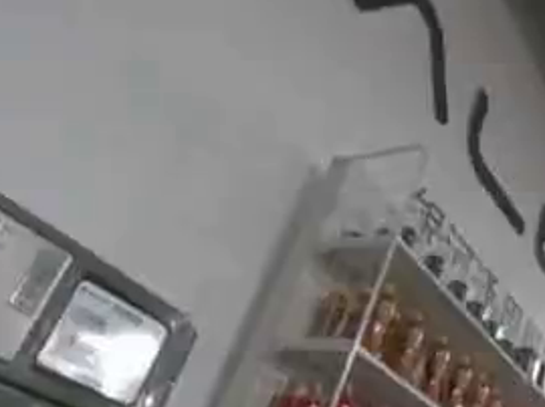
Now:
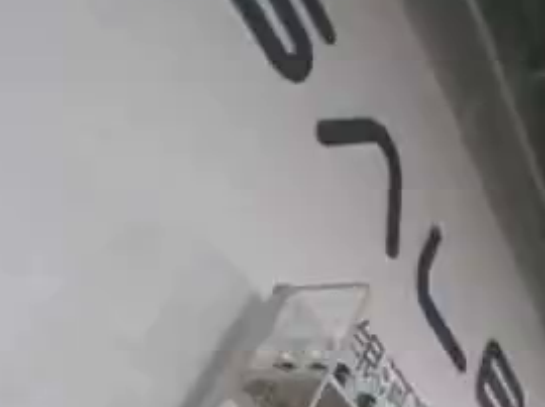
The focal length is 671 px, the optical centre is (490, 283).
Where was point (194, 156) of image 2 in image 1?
[236, 32]
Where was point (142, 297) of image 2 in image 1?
[209, 178]
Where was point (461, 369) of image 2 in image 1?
[519, 231]
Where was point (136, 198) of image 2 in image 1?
[187, 80]
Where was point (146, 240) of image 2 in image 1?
[204, 122]
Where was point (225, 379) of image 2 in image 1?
[297, 253]
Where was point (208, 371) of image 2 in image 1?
[281, 247]
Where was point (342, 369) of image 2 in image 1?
[408, 232]
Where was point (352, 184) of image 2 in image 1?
[392, 51]
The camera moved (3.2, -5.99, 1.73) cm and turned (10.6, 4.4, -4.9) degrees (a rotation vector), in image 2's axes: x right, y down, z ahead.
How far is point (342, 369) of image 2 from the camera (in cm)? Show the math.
In image 1: (408, 232)
Lens distortion: small
Corrected for the turn = (408, 232) rotated by (-10.6, -4.4, 4.9) degrees = (354, 347)
Disparity in y = 347 − 369 = -22 px
Pixels from centre = 347 − 283 = 64 px
Depth = (focal length × move down − pixels from centre × move ahead) ÷ disparity = (671 × (-5.99) − 64 × 1.73) ÷ (-22) = (-4019.29 − 110.72) ÷ (-22) = -4130.01 ÷ (-22) = 187.7 cm
